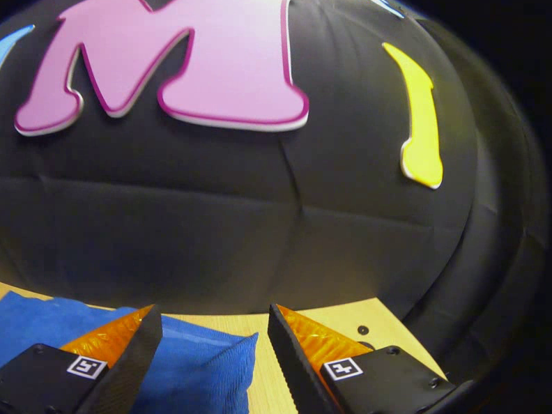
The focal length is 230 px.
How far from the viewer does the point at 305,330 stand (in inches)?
4.15

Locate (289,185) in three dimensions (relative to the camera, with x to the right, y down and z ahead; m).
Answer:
(0.016, -0.028, 0.256)

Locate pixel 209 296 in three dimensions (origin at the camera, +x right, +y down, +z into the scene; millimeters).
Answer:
(-91, 147, 287)

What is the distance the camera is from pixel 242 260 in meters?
0.28

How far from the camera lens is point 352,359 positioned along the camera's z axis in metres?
0.07

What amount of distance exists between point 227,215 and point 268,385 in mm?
251

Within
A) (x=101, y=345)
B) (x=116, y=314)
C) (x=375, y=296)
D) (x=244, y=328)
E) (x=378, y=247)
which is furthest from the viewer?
(x=375, y=296)

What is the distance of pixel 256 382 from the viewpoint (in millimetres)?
195

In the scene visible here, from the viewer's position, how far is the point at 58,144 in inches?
5.78

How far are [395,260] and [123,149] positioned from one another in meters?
0.49

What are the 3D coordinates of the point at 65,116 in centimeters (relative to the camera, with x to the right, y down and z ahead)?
(-21.1, -12.5, 13.8)

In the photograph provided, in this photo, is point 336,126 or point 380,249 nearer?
point 336,126

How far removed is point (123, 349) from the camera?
0.203 feet

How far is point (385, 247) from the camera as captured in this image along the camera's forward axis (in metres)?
0.36

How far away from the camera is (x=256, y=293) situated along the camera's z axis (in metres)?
0.31

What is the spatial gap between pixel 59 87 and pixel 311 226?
370mm

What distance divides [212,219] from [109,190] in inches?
4.87

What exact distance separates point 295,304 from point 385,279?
21.3 cm

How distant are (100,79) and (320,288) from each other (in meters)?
0.45

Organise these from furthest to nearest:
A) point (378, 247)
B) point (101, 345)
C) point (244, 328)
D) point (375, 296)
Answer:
point (375, 296) > point (378, 247) > point (244, 328) > point (101, 345)

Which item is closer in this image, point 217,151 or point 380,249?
point 217,151

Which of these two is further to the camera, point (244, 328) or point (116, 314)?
point (244, 328)

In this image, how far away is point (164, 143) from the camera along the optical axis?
0.19 meters
